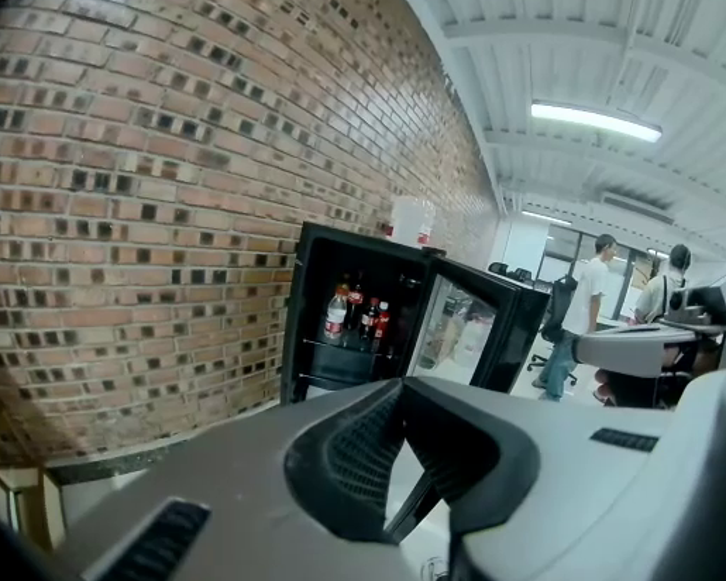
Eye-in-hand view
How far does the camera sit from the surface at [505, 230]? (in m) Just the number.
4.411
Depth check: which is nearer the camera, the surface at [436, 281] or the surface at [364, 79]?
surface at [436, 281]
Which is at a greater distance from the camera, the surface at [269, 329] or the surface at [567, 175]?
surface at [567, 175]
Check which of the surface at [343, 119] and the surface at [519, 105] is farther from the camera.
surface at [519, 105]
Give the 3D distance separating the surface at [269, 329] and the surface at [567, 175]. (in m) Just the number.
4.569
